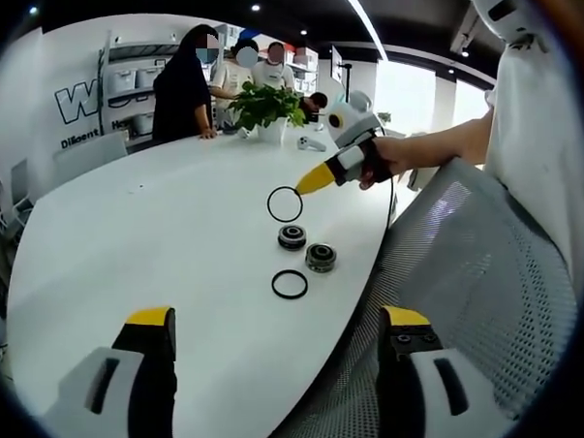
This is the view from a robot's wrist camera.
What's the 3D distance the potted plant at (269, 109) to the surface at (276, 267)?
Roughly 30.2 in.
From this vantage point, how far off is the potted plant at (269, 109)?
Roughly 31.5 in.
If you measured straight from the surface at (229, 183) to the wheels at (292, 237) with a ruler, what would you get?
Roughly 11.0 in.
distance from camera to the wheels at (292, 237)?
Roughly 11.6 in.
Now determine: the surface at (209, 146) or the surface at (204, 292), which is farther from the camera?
The surface at (209, 146).
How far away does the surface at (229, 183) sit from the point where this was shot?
Roughly 19.4 in.
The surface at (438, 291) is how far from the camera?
Roughly 6.0 in.
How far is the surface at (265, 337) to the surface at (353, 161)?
Roughly 8.9 in.
